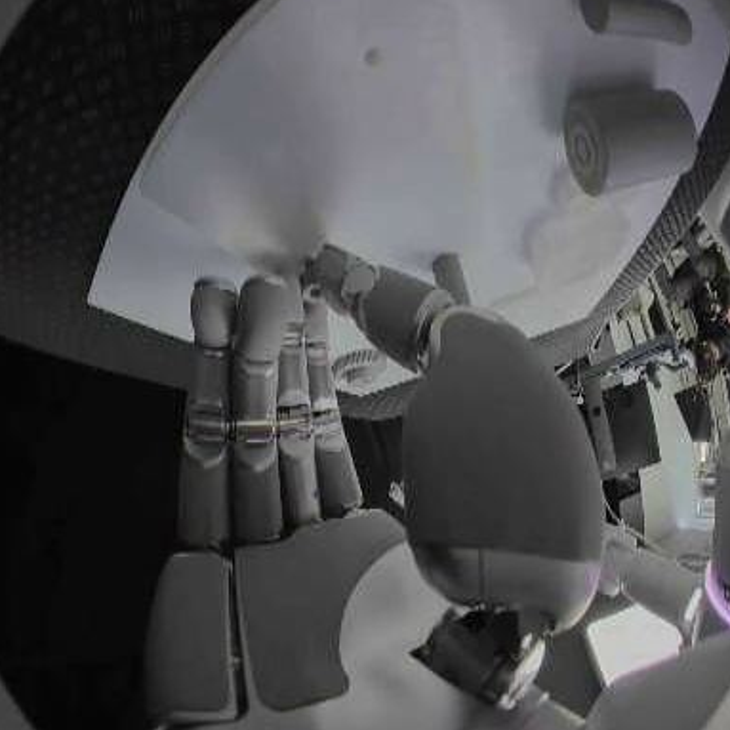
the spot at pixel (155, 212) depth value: 8cm.
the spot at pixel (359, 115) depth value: 7cm.
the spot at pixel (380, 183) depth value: 9cm.
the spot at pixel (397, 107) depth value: 7cm.
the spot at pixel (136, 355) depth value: 19cm.
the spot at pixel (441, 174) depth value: 9cm.
